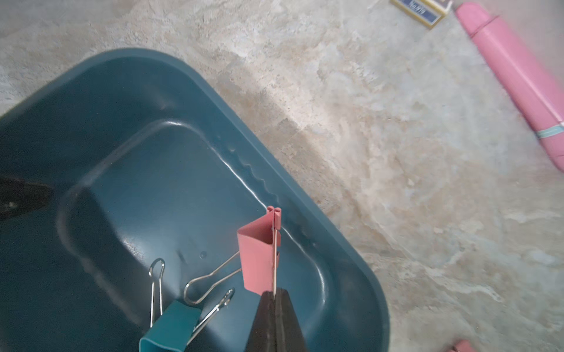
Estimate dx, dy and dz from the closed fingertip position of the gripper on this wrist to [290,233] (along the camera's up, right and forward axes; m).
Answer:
(0.011, 0.014, 0.082)

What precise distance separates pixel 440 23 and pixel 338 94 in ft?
0.527

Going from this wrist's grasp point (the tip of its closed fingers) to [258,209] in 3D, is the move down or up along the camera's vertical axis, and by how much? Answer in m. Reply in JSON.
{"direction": "up", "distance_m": 0.031}

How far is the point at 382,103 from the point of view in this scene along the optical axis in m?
0.210

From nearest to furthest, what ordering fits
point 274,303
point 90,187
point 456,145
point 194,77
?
point 274,303 → point 194,77 → point 90,187 → point 456,145

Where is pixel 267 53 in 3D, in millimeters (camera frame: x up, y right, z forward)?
(125, -6, 199)

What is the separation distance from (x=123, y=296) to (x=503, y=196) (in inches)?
15.08

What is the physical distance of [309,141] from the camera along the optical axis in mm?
194

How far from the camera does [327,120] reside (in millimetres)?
199

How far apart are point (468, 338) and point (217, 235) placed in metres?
0.262

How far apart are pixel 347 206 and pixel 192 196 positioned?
14.3cm

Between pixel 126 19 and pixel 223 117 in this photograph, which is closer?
pixel 223 117

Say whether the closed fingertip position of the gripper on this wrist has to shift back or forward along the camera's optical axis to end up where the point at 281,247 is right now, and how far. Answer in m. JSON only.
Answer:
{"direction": "forward", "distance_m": 0.081}

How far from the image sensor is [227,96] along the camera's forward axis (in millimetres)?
188

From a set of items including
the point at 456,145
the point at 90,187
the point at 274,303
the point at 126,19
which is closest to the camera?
the point at 274,303

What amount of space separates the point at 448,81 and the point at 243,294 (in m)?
0.303

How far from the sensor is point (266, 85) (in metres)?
0.195

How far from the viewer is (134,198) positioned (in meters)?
0.162

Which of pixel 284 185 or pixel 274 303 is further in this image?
pixel 284 185

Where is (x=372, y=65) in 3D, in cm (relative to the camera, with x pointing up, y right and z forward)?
(12.2, 10.7, 21.3)

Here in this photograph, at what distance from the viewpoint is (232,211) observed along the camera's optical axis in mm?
173

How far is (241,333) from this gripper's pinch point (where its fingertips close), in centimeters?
10.0

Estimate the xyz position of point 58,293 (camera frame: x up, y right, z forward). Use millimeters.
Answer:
(-67, -145, 133)

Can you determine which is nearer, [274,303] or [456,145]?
[274,303]

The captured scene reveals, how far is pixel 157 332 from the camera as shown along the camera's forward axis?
5.18 inches

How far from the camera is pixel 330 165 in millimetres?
195

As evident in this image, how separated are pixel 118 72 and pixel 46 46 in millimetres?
126
